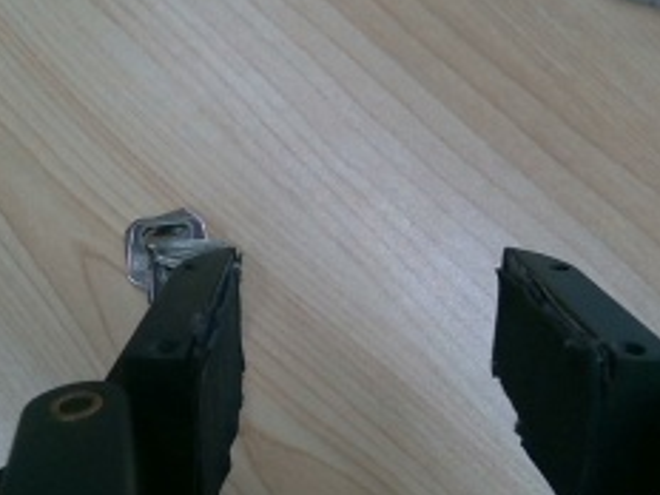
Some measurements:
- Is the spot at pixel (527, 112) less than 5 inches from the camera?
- no
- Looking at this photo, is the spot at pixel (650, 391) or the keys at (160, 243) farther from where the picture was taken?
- Of the spot at pixel (650, 391) and the keys at (160, 243), the more remote from the camera is the keys at (160, 243).
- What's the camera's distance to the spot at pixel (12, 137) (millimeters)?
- Seen from the camera, the spot at pixel (12, 137) lies at a depth of 193 millimeters.
